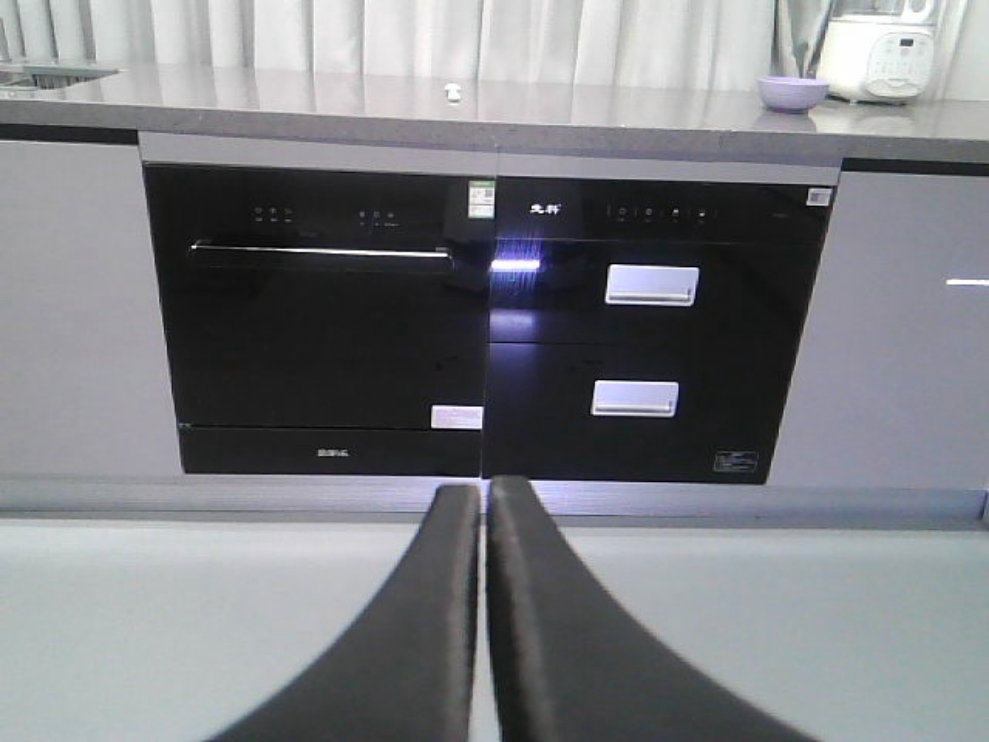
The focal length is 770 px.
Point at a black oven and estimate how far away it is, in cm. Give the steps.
Location: (325, 294)
Opposite edges: (164, 318), (487, 322)
Size in pixels = √((487 − 164)² + (322 − 318)²) = 323 px
True size ≈ 57.5 cm
Distance = focal length × true size / size in pixels = 770 × 57.5 / 323 = 137.1 cm
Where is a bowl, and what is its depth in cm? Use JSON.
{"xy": [784, 93], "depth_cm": 146.4}
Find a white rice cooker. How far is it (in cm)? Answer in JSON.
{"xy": [876, 53], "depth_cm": 163.4}
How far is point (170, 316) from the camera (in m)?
1.38
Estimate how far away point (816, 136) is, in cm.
128.3
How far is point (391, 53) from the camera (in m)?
1.82
